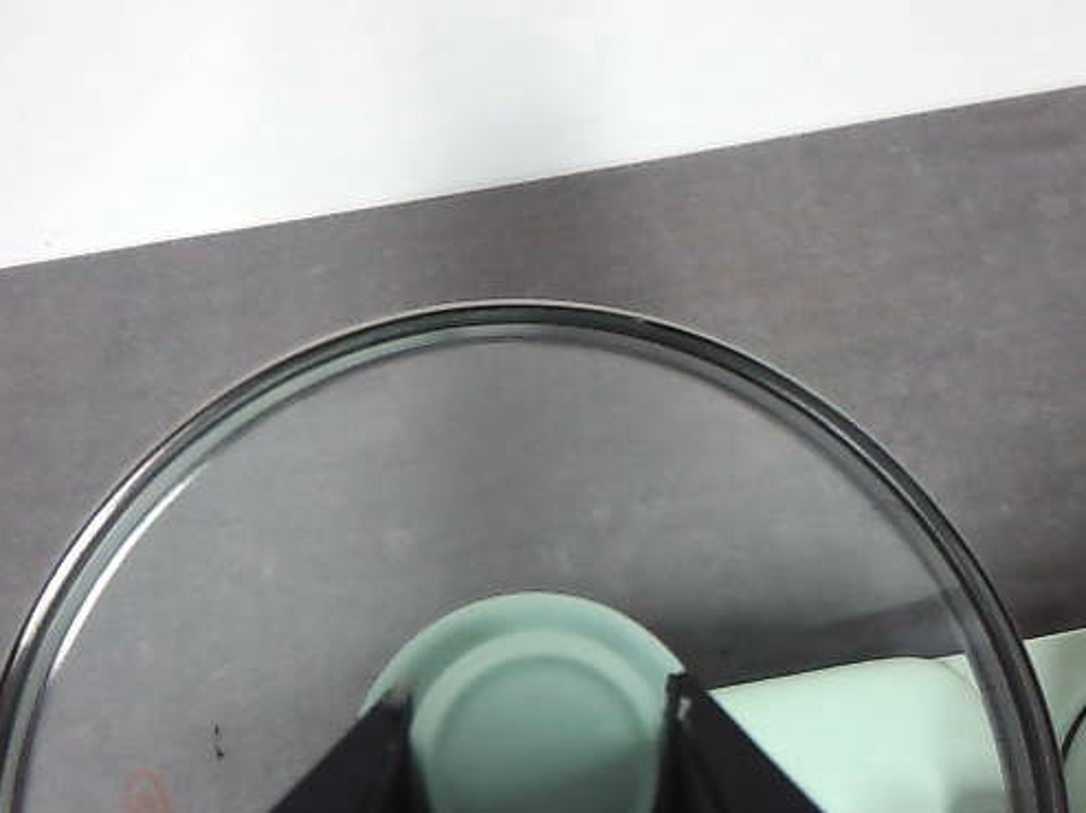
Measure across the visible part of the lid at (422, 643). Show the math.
True size ≈ 16.0 cm
Opposite edges: (17, 649), (1015, 636)
Apparent size = √((1015 − 17)² + (649 − 636)²) = 998 px
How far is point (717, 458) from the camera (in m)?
0.50
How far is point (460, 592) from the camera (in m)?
0.47
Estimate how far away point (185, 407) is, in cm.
51.9
